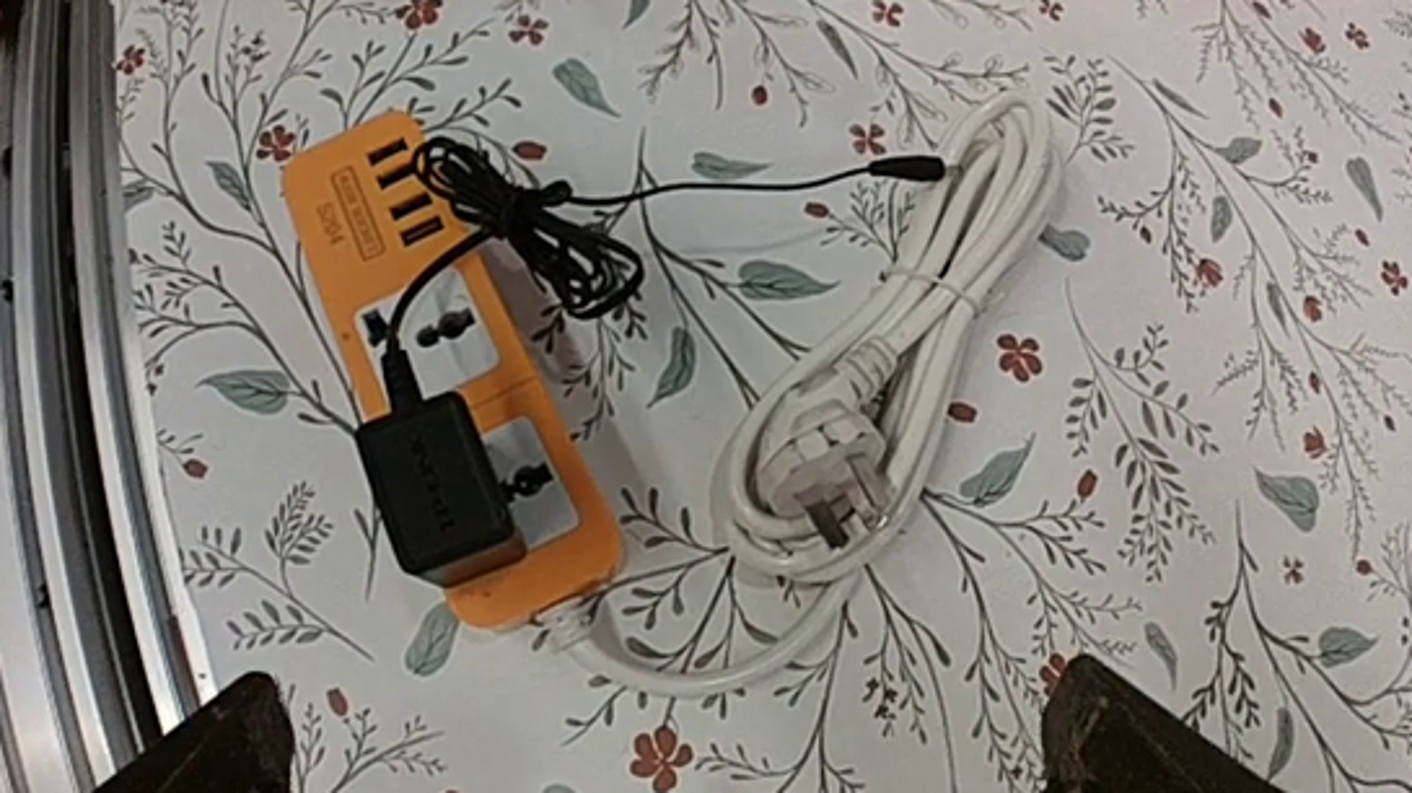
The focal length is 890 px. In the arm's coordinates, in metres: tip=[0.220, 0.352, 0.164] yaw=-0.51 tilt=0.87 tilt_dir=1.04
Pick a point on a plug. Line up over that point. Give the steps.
Plug: pixel (436, 491)
Spot straight below the gripper: (658, 689)
Offset right in the picture ~ -0.046 m
Offset up in the picture ~ 0.043 m
Picture right, in the arm's axes = (cos(yaw), sin(yaw)) = (cos(-0.51), sin(-0.51)) = (0.873, -0.488)
Picture up, in the arm's axes = (-sin(yaw), cos(yaw)) = (0.488, 0.873)
Move = offset right * picture right + offset up * picture up = -0.046 * (0.873, -0.488) + 0.043 * (0.488, 0.873) = (-0.019, 0.060) m
Target = tip + move = (0.220, 0.352) + (-0.019, 0.060) = (0.201, 0.412) m
Length of the move = sqrt((-0.019)**2 + 0.060**2) = 0.063 m
Lined up already (within 0.02 m)? 0.063 >= 0.02, so no
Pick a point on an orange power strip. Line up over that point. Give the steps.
Orange power strip: pixel (369, 224)
Spot straight below the gripper: (658, 689)
Offset right in the picture ~ -0.084 m
Offset up in the picture ~ 0.132 m
Picture right, in the arm's axes = (cos(yaw), sin(yaw)) = (cos(-0.51), sin(-0.51)) = (0.873, -0.488)
Picture up, in the arm's axes = (-sin(yaw), cos(yaw)) = (0.488, 0.873)
Move = offset right * picture right + offset up * picture up = -0.084 * (0.873, -0.488) + 0.132 * (0.488, 0.873) = (-0.009, 0.156) m
Target = tip + move = (0.220, 0.352) + (-0.009, 0.156) = (0.211, 0.508) m
Length of the move = sqrt((-0.009)**2 + 0.156**2) = 0.156 m
Lined up already (within 0.02 m)? 0.156 >= 0.02, so no
